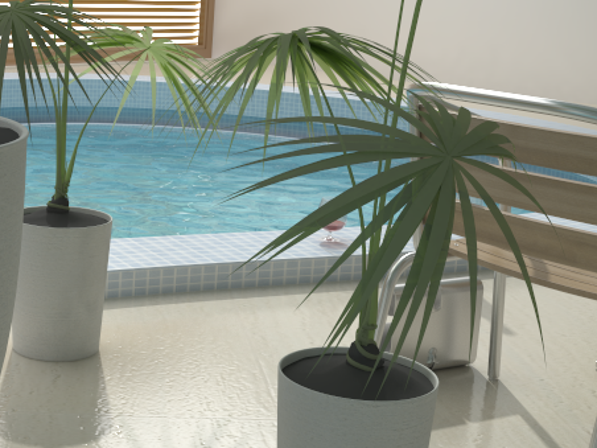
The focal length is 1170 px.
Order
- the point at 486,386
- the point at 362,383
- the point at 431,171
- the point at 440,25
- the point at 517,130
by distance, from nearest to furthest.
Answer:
1. the point at 431,171
2. the point at 362,383
3. the point at 517,130
4. the point at 486,386
5. the point at 440,25

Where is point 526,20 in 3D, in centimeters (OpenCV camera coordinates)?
(188, -169, 993)

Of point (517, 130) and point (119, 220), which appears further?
point (119, 220)

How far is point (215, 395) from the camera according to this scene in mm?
2593

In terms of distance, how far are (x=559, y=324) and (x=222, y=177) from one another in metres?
3.54

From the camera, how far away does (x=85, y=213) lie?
285 centimetres

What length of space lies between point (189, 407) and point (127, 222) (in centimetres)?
294

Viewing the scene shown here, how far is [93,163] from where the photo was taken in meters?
6.84

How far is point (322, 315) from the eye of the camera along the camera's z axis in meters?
3.27

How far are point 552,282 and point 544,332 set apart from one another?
3.10 feet

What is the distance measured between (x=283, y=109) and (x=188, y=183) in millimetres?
2079

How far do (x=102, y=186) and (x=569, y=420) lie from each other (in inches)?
154

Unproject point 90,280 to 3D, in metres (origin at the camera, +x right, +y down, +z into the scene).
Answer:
(-0.48, 0.13, 2.70)

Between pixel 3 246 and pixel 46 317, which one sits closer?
pixel 3 246

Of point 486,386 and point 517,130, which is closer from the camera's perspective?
point 517,130

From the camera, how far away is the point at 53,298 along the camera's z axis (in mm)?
2665

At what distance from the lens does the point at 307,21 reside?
1116 cm

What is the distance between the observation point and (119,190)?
6078mm

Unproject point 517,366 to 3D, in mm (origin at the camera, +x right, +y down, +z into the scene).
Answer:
(534, 351, 2979)

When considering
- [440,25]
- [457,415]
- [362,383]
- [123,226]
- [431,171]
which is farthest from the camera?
[440,25]

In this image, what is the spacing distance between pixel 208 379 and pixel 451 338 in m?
0.61

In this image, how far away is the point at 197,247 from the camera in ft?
11.7

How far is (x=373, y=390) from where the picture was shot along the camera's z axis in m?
1.78
